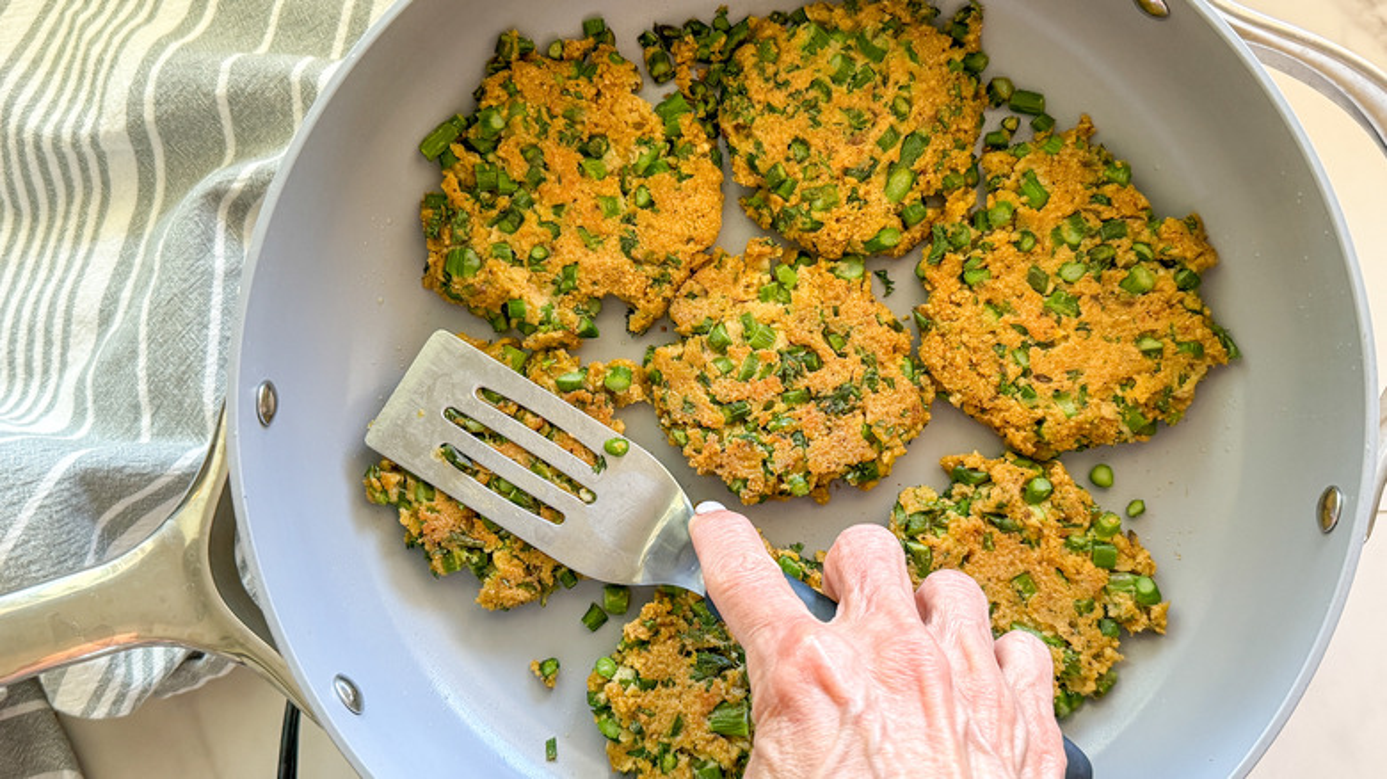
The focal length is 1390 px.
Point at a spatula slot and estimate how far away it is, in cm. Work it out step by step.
Location: (523, 450)
Edges: (447, 408), (596, 497)
Size in pixels = sqrt((596 - 447)**2 + (497 - 408)**2) = 174 px
Actual size ~ 4.7 cm
Distance from the camera = focal length * actual size / size in pixels = 1390 * 4.7 / 174 = 37.5 cm
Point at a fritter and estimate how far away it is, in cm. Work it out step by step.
Location: (1069, 303)
Edges: (1019, 143), (1112, 441)
Size in pixels = sqrt((1112 - 1019)**2 + (441 - 143)**2) = 312 px
Actual size ~ 8.5 cm
Distance from the camera = focal length * actual size / size in pixels = 1390 * 8.5 / 312 = 37.9 cm
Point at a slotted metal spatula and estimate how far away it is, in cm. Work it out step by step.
Location: (594, 513)
Edges: (399, 388), (829, 616)
Size in pixels = sqrt((829 - 399)**2 + (616 - 388)**2) = 487 px
Actual size ~ 13.1 cm
Distance from the camera = focal length * actual size / size in pixels = 1390 * 13.1 / 487 = 37.4 cm
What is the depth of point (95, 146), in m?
0.396
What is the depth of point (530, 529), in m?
0.373
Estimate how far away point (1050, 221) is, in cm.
37.8
